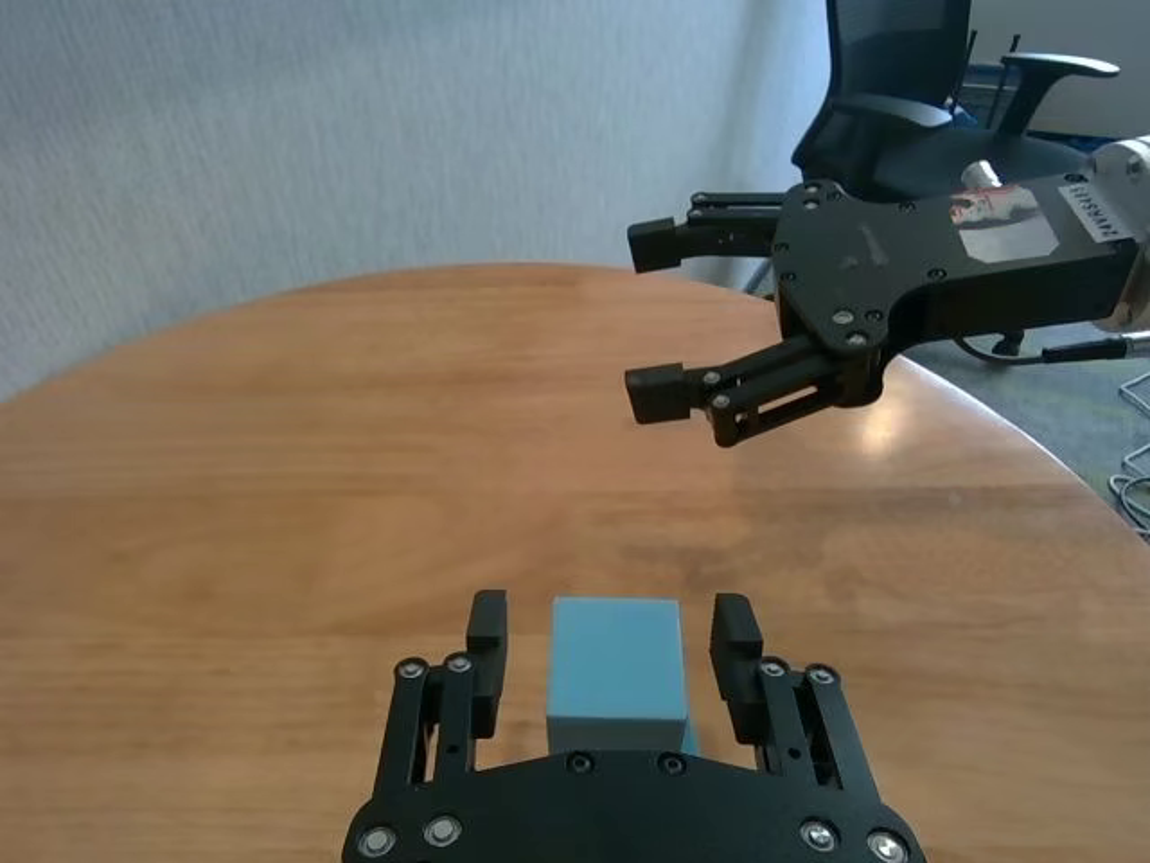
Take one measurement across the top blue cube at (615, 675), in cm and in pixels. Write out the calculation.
Real span ≈ 2.9 cm
Edges: (548, 675), (685, 675)
Span in pixels = 685 - 548 = 137 px
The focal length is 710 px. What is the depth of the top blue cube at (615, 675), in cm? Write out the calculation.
Depth = focal length · real span / span in pixels = 710 · 2.9 / 137 = 15.0 cm
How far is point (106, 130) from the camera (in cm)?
39.7
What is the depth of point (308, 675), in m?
0.256
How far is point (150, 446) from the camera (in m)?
0.357
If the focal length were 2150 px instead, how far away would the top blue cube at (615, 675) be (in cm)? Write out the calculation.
Depth = focal length · real span / span in pixels = 2150 · 2.9 / 137 = 45.5 cm
